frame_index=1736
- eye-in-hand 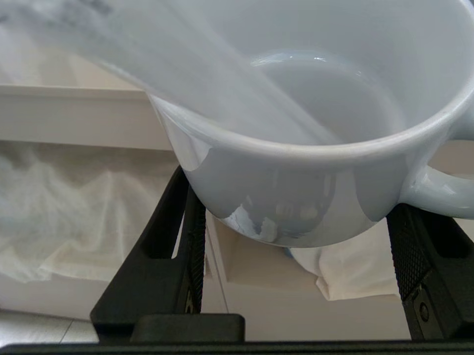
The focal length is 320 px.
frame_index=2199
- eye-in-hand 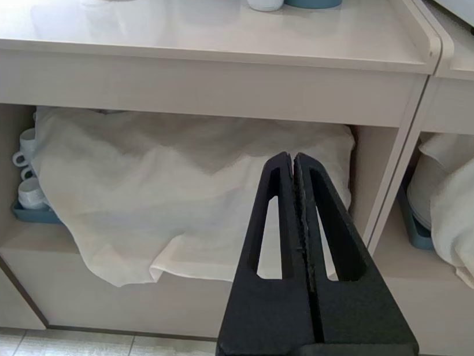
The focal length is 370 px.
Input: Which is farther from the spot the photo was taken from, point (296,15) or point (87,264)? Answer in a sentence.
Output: Point (87,264) is farther.
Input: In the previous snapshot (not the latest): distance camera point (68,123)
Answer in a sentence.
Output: Point (68,123) sits about 0.503 metres away.
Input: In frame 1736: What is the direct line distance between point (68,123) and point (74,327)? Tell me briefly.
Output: About 0.903 metres.
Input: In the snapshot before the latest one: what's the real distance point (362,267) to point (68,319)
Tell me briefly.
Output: Somewhere around 0.993 metres.
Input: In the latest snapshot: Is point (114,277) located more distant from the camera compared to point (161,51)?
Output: yep
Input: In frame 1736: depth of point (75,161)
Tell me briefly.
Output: Maybe 0.802 metres.
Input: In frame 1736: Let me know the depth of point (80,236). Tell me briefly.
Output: About 0.843 metres from the camera.
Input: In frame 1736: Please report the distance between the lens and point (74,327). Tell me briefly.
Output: Maybe 1.130 metres.
